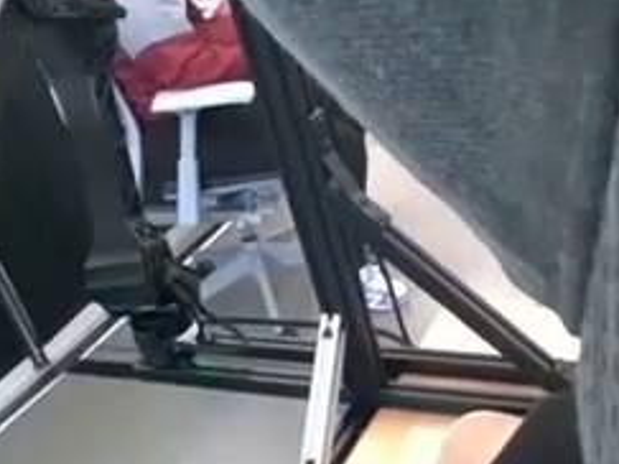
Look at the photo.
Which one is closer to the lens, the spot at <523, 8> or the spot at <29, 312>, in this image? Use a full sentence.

Checking the spot at <523, 8> against the spot at <29, 312>, the one with less depth is the spot at <523, 8>.

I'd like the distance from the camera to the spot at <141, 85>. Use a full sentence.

The z-distance from the camera to the spot at <141, 85> is 2.3 m.

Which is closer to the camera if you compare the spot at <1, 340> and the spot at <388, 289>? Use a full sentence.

Looking at the spot at <1, 340> and the spot at <388, 289>, the camera sits closer to the spot at <388, 289>.

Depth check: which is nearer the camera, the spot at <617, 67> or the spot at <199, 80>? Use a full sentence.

Comparing the spot at <617, 67> with the spot at <199, 80>, the nearer to the camera is the spot at <617, 67>.

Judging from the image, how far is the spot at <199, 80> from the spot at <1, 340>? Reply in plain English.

Straight-line distance, the spot at <199, 80> to the spot at <1, 340>: 1.2 m.

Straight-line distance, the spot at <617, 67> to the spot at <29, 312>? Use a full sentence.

In the real scene, the spot at <617, 67> and the spot at <29, 312> are separated by 3.1 m, point to point.

